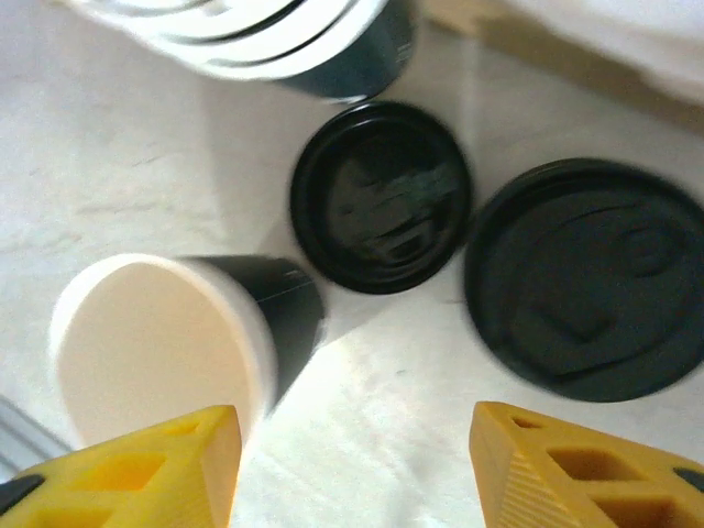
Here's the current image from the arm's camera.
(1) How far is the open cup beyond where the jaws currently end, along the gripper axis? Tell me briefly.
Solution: 2 inches forward.
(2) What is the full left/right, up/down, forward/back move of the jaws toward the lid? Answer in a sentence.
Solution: The lid is 1 inch to the right, 0 inches up and 6 inches forward.
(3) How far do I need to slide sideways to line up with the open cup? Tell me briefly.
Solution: For the open cup: 3 inches to the left.
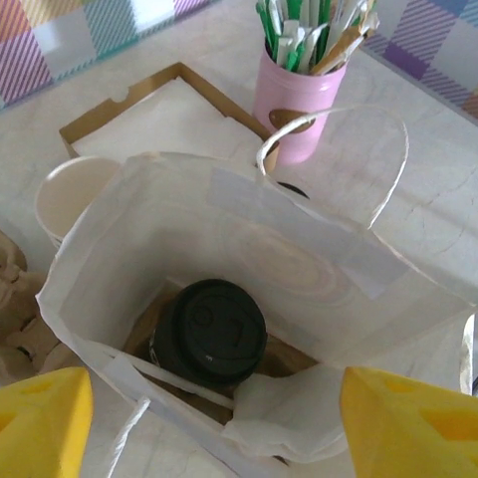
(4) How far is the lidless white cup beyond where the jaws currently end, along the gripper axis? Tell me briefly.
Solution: 11 inches forward.
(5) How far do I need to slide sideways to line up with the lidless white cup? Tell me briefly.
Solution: For the lidless white cup: 5 inches to the left.
